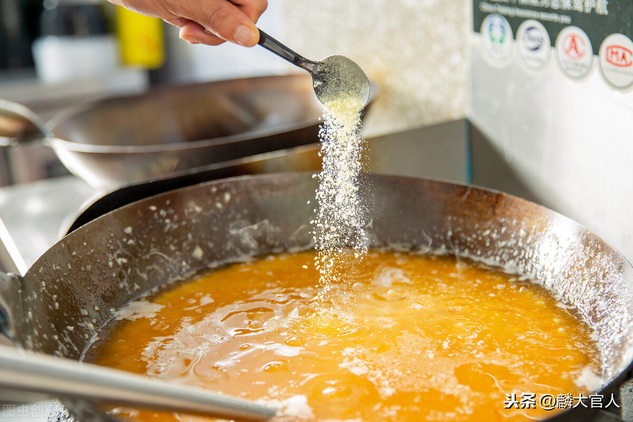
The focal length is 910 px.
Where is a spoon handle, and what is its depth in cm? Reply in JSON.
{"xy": [286, 53], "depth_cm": 78.2}
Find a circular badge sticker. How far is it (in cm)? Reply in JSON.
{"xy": [574, 53], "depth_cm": 81.4}
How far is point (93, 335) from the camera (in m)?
0.768
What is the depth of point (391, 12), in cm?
108.2
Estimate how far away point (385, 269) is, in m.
0.846
